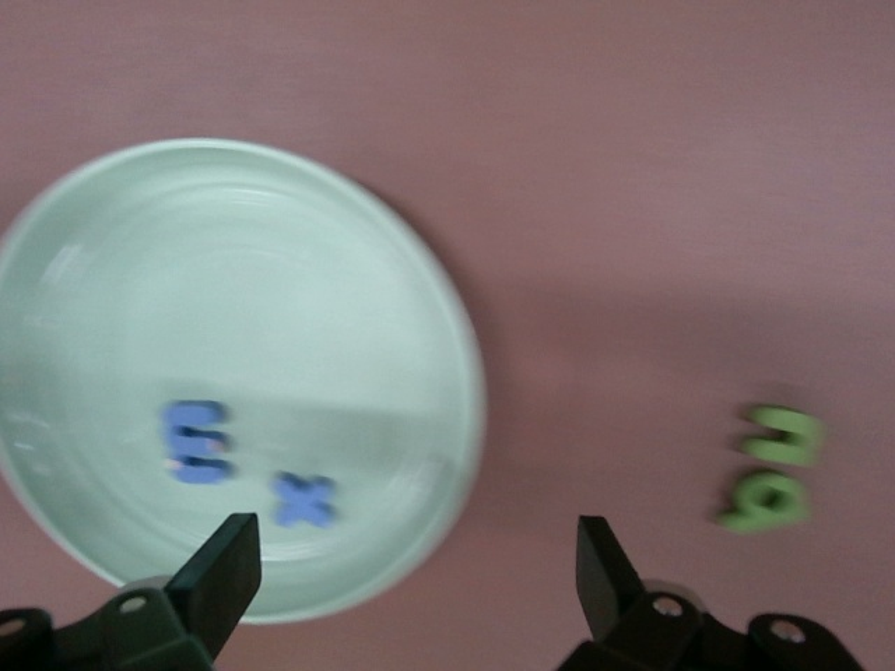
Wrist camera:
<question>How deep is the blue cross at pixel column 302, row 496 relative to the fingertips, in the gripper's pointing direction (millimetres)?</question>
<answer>73 mm.</answer>
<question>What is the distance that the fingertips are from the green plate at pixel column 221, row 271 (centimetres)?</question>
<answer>13.8 cm.</answer>
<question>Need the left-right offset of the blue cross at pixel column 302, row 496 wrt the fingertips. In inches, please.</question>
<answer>Left 2.2 in.</answer>
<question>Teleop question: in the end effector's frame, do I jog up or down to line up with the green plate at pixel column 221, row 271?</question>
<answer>Up.</answer>
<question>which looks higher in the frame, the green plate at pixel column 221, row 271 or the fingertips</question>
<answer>The green plate at pixel column 221, row 271.</answer>
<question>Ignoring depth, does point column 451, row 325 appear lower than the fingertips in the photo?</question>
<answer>No.</answer>
